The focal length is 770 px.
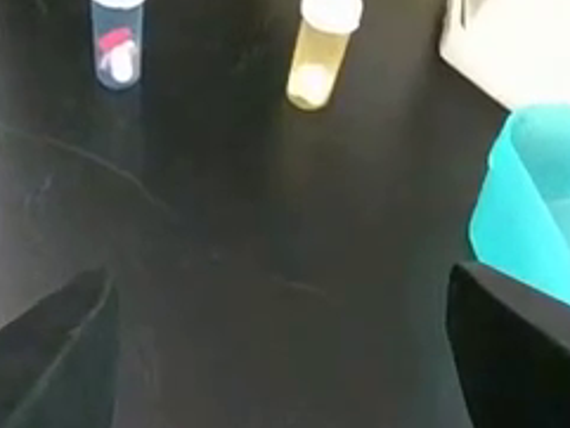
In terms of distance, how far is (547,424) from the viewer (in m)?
0.085

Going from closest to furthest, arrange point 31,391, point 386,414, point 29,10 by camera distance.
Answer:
point 31,391 → point 386,414 → point 29,10

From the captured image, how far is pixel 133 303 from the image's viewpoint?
305mm

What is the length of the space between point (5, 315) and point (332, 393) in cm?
12.9

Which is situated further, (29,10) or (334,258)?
(29,10)

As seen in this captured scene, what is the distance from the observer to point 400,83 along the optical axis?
0.395 m

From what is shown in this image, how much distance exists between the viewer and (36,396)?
0.228 feet

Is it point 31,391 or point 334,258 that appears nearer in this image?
point 31,391

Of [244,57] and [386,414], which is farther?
[244,57]

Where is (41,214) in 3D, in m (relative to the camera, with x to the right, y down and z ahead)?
(-0.103, 0.000, 0.319)

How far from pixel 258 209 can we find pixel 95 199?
71 mm

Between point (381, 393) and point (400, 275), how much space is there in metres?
0.054

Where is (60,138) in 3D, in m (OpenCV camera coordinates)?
(-0.102, -0.034, 0.341)

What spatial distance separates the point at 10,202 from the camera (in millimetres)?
320

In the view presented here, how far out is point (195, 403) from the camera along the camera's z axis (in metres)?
0.288

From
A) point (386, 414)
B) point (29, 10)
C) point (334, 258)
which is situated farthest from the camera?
point (29, 10)

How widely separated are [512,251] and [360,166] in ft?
0.269

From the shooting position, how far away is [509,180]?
303 millimetres

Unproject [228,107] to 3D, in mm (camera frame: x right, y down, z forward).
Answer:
(-28, -51, 367)

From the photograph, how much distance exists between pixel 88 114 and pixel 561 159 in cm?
21.1

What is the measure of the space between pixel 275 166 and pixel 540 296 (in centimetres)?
26.0

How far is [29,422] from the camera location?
0.225ft

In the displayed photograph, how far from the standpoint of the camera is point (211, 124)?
14.18 inches
